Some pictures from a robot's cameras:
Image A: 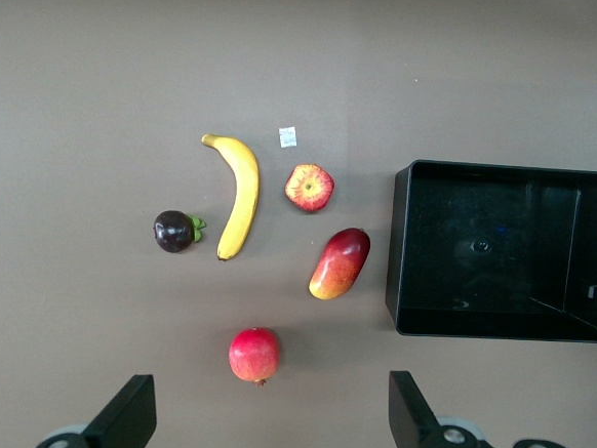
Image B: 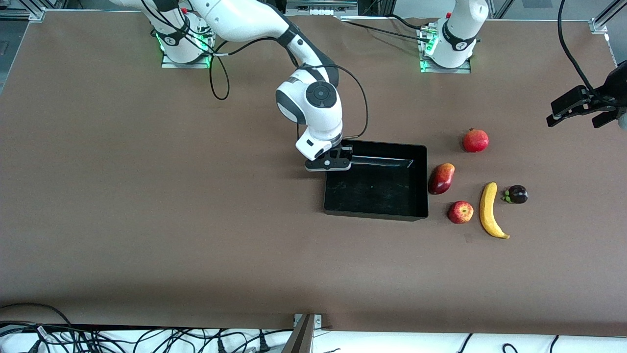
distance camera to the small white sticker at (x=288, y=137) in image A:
0.61 m
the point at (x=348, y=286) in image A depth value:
0.59 m
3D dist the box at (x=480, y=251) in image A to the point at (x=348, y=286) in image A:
0.23 m
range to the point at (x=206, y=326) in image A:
0.63 m
